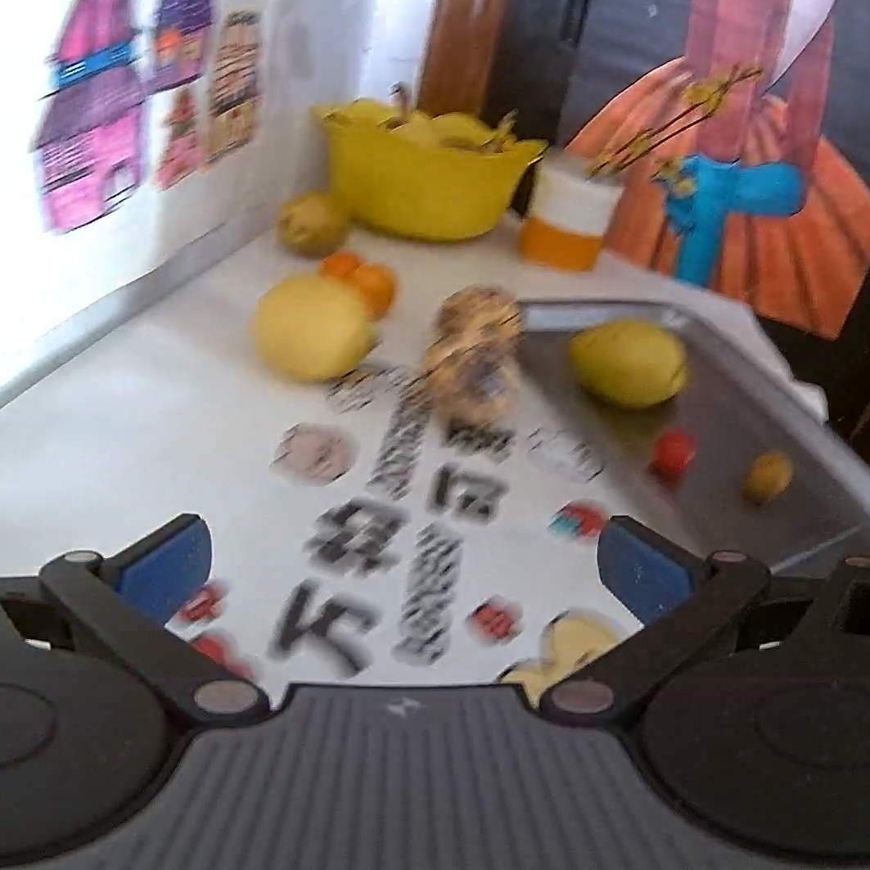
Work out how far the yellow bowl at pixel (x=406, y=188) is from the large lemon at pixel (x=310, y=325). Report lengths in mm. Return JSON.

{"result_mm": 235}

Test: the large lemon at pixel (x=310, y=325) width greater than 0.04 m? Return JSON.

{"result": true}

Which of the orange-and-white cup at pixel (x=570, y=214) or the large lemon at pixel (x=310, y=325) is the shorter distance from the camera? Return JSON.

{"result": "large lemon"}

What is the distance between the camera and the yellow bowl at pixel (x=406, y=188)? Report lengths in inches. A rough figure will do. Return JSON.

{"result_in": 19}

